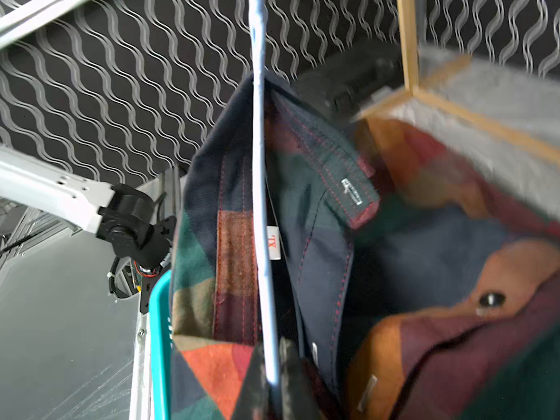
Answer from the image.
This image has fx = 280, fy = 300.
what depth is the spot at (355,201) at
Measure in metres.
approx. 0.144 meters

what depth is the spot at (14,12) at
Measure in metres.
approx. 0.479 meters

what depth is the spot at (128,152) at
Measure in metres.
approx. 0.704 meters

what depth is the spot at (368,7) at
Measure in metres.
approx. 0.678 meters

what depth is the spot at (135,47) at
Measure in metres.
approx. 0.580 meters

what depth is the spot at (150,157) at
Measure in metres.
approx. 0.731 meters

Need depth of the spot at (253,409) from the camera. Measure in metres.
approx. 0.063 meters

